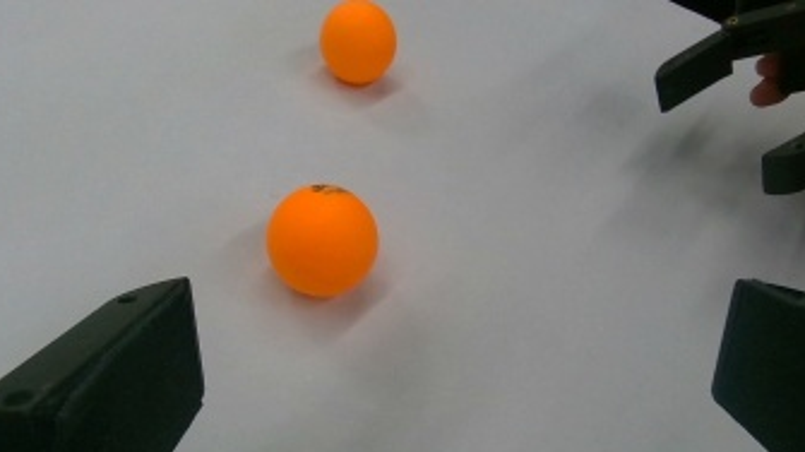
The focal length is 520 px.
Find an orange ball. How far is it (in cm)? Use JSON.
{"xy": [320, 227], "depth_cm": 17.4}
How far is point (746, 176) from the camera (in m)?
0.30
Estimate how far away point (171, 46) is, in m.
0.27
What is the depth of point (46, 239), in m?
0.19
